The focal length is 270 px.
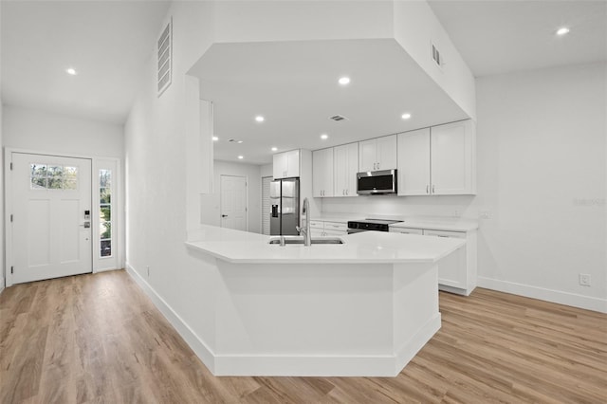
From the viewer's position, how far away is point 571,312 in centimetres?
289

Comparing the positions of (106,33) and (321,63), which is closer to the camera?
(321,63)

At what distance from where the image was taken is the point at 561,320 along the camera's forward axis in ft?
8.87

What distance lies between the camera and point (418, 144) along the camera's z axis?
4.03m

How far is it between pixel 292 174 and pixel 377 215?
191cm

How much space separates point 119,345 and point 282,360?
1457mm

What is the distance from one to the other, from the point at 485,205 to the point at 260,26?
11.5 feet

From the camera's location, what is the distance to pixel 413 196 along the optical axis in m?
4.43

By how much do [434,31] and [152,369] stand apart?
3496 mm

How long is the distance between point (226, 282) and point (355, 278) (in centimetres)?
88

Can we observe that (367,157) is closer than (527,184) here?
No

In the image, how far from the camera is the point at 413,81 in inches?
92.7

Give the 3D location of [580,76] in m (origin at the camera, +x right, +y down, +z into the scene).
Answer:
(3.14, -1.42, 3.04)

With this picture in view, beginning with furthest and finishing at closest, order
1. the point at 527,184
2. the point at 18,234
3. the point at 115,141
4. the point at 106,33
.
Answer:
the point at 115,141 → the point at 18,234 → the point at 527,184 → the point at 106,33

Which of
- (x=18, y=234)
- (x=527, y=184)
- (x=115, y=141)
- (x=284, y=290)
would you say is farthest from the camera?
(x=115, y=141)

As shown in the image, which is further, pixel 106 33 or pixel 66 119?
pixel 66 119

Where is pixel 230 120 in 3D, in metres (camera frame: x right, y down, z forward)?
(-0.98, -1.09, 3.62)

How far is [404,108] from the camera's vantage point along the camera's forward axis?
10.2 feet

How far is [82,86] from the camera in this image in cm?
350

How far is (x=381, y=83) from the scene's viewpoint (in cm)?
244

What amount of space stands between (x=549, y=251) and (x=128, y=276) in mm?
5901

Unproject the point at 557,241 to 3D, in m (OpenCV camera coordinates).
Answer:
(2.99, 0.46, 3.17)

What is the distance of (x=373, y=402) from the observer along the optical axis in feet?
5.19
